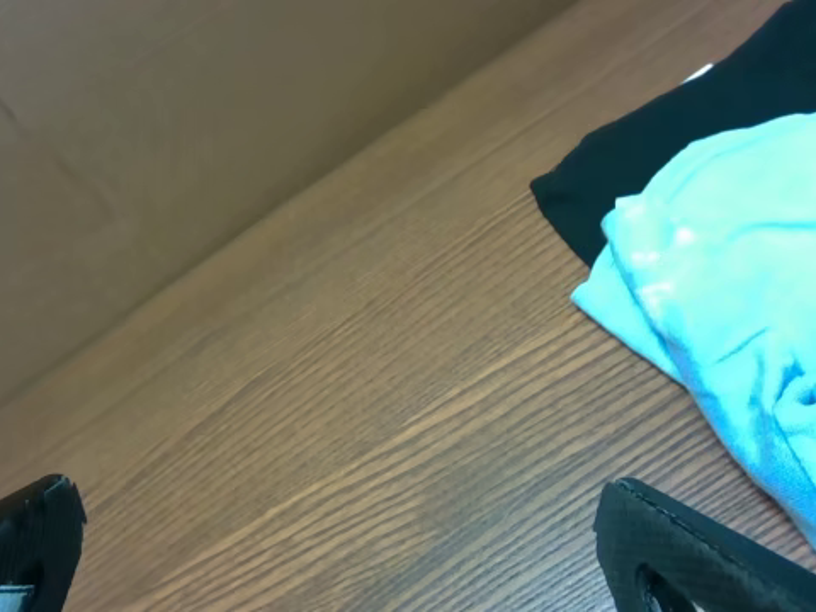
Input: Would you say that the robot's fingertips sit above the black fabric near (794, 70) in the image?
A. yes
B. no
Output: B.
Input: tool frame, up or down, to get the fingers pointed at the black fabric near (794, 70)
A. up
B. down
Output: A.
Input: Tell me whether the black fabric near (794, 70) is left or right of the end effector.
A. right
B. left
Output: A.
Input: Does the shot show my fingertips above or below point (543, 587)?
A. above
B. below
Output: A.
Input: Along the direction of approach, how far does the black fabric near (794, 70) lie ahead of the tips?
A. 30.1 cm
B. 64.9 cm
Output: A.
